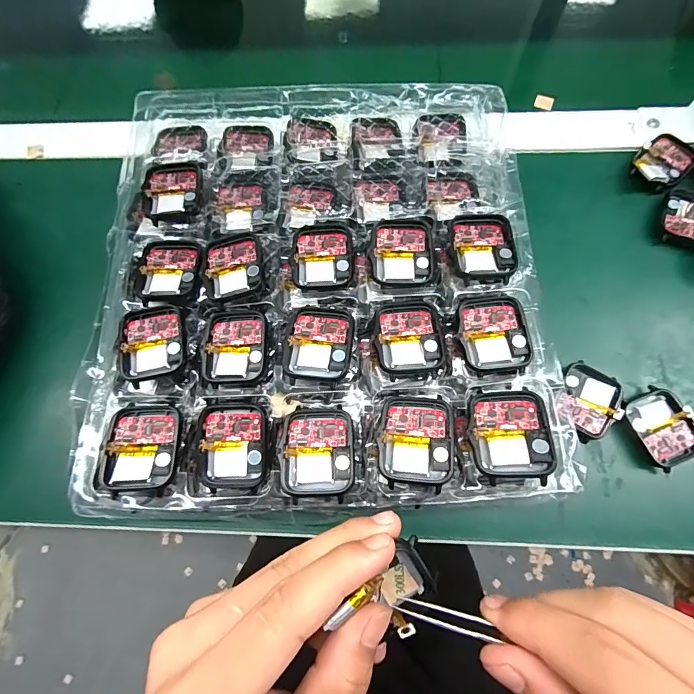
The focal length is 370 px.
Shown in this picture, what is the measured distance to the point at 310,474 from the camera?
0.625 ft

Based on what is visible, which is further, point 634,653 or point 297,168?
point 297,168

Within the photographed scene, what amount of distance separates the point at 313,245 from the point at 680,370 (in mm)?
261

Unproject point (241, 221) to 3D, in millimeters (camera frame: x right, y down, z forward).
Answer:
(-72, -86, 257)

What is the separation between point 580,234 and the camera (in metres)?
0.288

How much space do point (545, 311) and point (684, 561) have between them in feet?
3.258

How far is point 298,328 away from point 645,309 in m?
0.246

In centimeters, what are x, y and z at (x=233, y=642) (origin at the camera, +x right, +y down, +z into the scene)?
(-3.8, 9.7, 12.3)

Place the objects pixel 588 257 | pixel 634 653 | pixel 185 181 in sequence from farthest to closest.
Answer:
pixel 588 257, pixel 185 181, pixel 634 653

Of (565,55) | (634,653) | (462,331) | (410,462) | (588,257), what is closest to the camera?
(634,653)

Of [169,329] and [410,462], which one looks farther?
[169,329]

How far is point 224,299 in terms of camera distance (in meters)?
0.226

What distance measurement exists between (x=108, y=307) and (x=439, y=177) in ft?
0.748

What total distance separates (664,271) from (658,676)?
26.3cm

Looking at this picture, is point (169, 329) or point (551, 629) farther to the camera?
point (169, 329)

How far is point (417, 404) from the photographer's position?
0.664 ft

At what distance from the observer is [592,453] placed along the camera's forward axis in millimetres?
240

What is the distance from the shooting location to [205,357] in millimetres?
220

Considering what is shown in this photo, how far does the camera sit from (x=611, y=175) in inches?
12.00

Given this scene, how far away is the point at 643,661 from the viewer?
0.369 feet

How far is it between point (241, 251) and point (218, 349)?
63mm

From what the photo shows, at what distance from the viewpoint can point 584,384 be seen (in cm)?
24.8

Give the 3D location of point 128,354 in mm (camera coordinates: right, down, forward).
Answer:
(-127, 4, 217)
